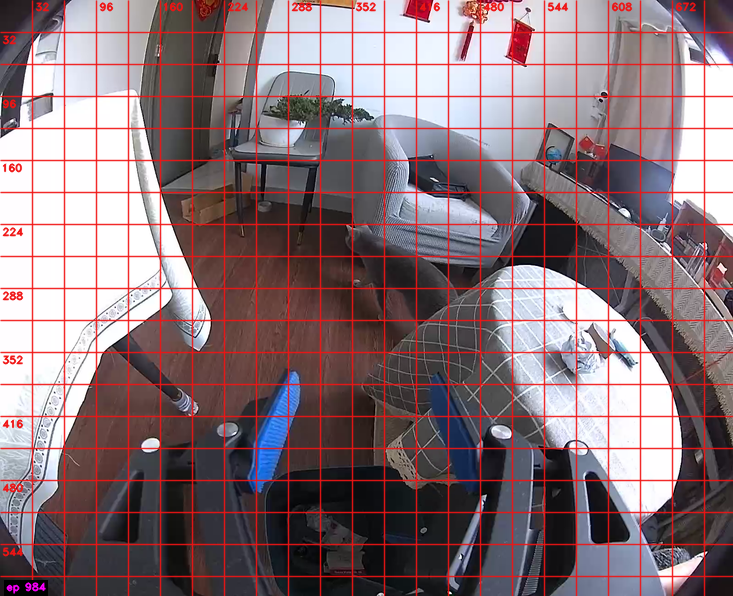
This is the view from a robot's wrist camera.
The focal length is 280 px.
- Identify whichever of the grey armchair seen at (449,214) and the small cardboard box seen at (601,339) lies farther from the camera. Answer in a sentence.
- Measured from the camera, the farther of the grey armchair seen at (449,214) and the small cardboard box seen at (601,339) is the grey armchair.
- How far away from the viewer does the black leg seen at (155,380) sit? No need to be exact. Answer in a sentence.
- The black leg seen at (155,380) appears at a camera distance of 46 cm.
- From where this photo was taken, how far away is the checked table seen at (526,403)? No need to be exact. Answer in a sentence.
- The distance from the camera to the checked table seen at (526,403) is 22 cm.
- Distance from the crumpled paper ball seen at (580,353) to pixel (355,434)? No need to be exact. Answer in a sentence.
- The distance from pixel (355,434) to the crumpled paper ball seen at (580,353) is 59 cm.
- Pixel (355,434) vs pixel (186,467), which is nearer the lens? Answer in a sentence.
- Between pixel (355,434) and pixel (186,467), the one more in the foreground is pixel (186,467).
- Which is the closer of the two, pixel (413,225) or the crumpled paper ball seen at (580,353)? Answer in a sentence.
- In this photo, of pixel (413,225) and the crumpled paper ball seen at (580,353), the one closer to the camera is the crumpled paper ball seen at (580,353).
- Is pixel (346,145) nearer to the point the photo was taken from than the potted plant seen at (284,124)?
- no
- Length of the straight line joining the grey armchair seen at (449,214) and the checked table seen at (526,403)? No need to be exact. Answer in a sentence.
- As the crow flies, the grey armchair seen at (449,214) to the checked table seen at (526,403) is 98 cm.
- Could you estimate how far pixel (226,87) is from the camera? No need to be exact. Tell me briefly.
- Pixel (226,87) lies at roughly 172 cm from the camera.
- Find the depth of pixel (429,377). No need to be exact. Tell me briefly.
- Pixel (429,377) appears at a camera distance of 49 cm.
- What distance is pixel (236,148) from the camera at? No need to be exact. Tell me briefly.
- The picture puts pixel (236,148) at a depth of 101 cm.
